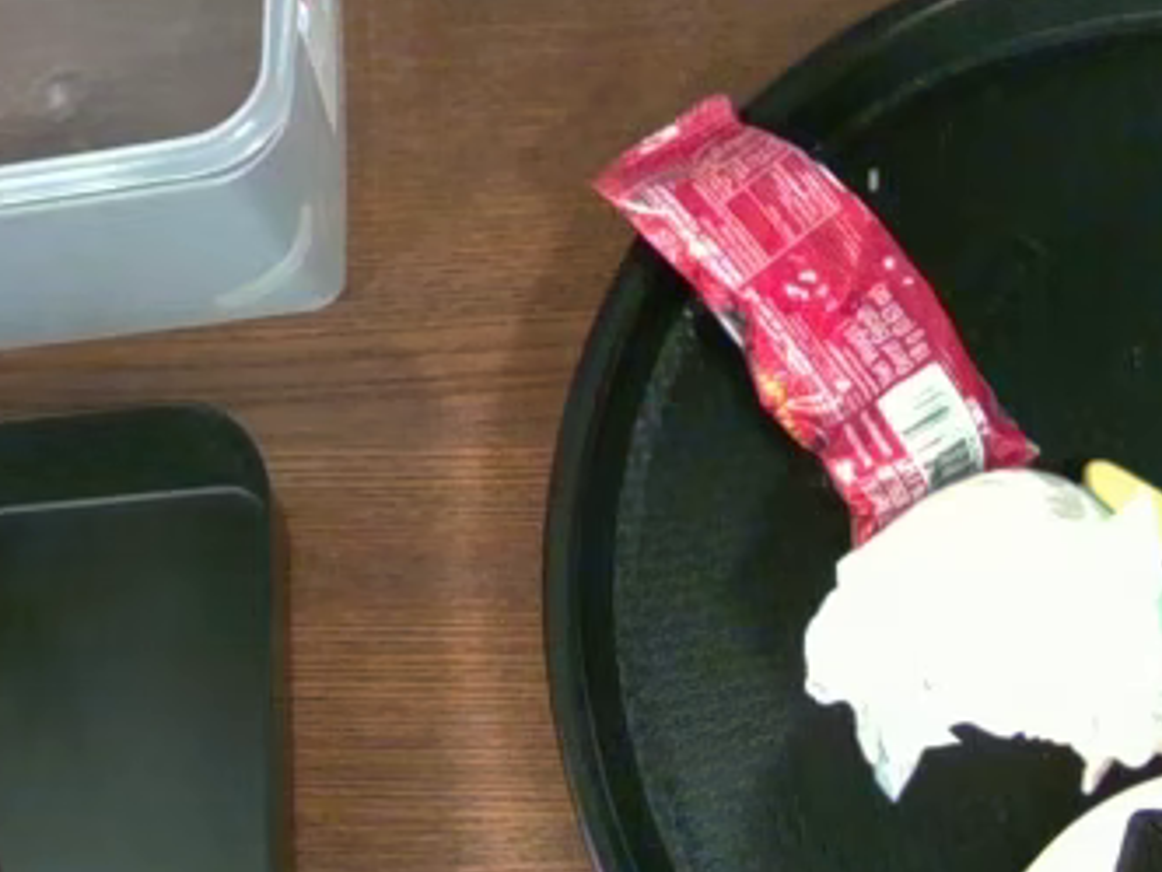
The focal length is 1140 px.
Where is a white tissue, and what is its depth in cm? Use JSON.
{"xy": [988, 625], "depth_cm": 24.7}
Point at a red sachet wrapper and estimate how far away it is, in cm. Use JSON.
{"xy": [761, 229], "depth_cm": 27.6}
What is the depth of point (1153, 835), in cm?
8.9
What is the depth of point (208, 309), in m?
0.30
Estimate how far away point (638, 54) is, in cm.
33.5
